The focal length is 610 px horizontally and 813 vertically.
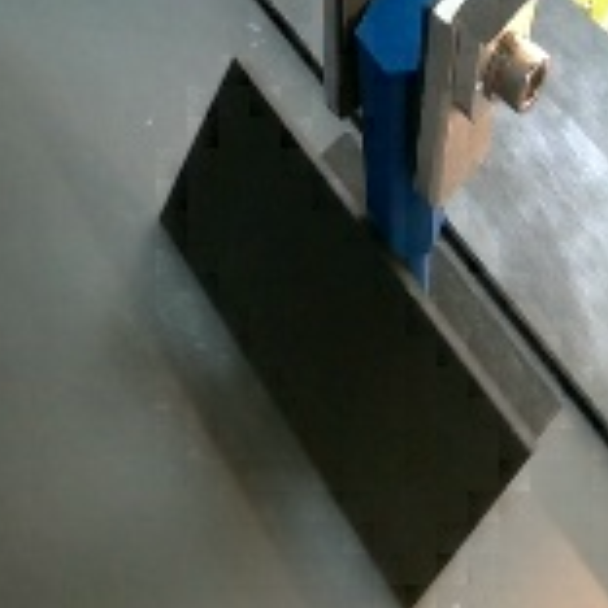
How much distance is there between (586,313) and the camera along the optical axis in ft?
1.202

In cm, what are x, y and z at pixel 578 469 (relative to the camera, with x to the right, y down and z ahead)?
(13.7, 6.2, 29.7)

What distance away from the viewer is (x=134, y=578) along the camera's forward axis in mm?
124

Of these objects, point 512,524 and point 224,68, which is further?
point 224,68

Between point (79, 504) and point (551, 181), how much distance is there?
1.171ft

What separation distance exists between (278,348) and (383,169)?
5.6cm

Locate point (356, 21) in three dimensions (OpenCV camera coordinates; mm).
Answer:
(12, -48, 136)

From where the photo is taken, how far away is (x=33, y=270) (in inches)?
6.16

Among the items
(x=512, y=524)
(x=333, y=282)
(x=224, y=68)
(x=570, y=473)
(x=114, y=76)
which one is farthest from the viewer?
(x=224, y=68)

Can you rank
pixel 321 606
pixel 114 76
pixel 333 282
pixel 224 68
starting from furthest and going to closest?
1. pixel 224 68
2. pixel 114 76
3. pixel 333 282
4. pixel 321 606

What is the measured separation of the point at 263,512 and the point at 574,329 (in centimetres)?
27.5

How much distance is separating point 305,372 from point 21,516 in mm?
79

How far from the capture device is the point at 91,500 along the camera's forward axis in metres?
0.128

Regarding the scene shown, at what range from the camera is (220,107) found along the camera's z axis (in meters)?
0.187

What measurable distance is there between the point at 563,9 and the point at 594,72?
0.162 feet

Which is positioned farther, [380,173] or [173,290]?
[173,290]

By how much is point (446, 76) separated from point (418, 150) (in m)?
0.019

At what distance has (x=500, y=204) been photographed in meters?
0.394

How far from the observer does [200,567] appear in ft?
0.440

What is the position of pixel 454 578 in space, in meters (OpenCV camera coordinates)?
(0.045, 0.062, 0.184)

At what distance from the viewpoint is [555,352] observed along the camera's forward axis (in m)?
0.359

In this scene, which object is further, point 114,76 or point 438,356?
point 114,76

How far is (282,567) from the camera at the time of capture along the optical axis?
148mm
